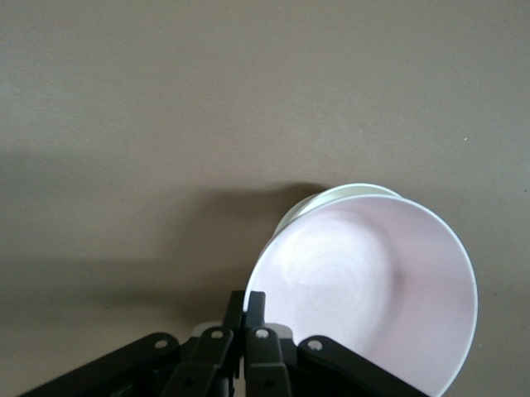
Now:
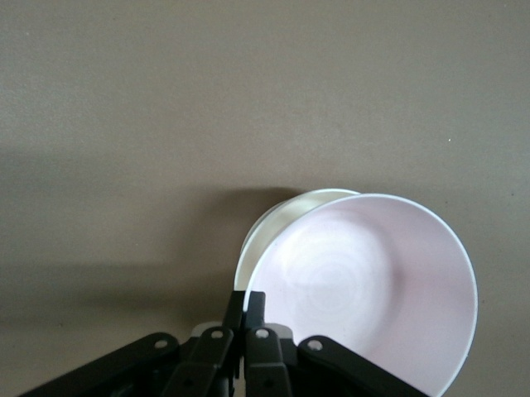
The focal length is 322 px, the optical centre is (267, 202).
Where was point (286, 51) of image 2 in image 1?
[314, 56]
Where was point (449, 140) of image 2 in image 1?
[465, 139]
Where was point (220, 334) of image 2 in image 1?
on the gripper
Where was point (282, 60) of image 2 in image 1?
[310, 64]
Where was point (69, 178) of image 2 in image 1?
[115, 173]
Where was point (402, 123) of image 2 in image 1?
[421, 123]
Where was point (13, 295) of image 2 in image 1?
[65, 281]
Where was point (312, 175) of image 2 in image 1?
[336, 172]
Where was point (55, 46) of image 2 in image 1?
[106, 53]
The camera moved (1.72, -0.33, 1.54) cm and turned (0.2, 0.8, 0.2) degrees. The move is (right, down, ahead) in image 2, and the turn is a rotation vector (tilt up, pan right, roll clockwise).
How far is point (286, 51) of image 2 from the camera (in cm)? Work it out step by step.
In image 1: (314, 56)
Lens distortion: small
With the camera's turn undone = (314, 56) rotated by (-0.2, -0.8, -0.2) degrees = (309, 57)
Shift in x = 309 - 286 = 23 px
Pixels from centre = 309 - 267 = 42 px
Depth = (focal length * move right - pixels from centre * move ahead) / shift = (322 * 1.72 - 42 * 1.54) / 23 = (553.84 - 64.68) / 23 = 489.16 / 23 = 21.3 cm
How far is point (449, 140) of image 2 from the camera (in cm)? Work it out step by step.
In image 1: (465, 139)
Lens distortion: small
With the camera's turn undone = (465, 139) rotated by (-0.2, -0.8, -0.2) degrees = (459, 140)
Shift in x = 459 - 449 = 10 px
Pixels from centre = 459 - 267 = 192 px
Depth = (focal length * move right - pixels from centre * move ahead) / shift = (322 * 1.72 - 192 * 1.54) / 10 = (553.84 - 295.68) / 10 = 258.16 / 10 = 25.8 cm
